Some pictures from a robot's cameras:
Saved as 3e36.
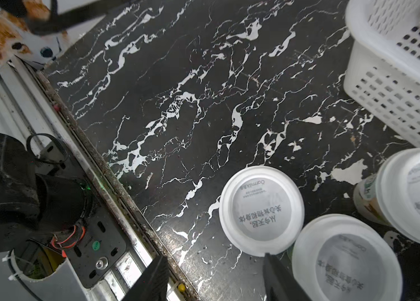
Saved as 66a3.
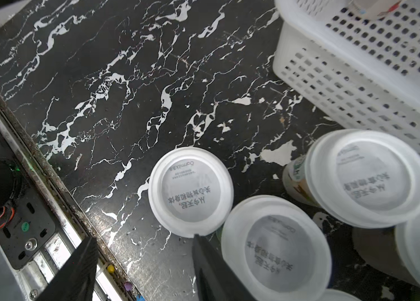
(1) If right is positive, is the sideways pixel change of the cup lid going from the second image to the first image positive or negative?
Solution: positive
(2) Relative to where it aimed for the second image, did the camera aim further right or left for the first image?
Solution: left
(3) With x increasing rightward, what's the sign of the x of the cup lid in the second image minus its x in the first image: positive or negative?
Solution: negative
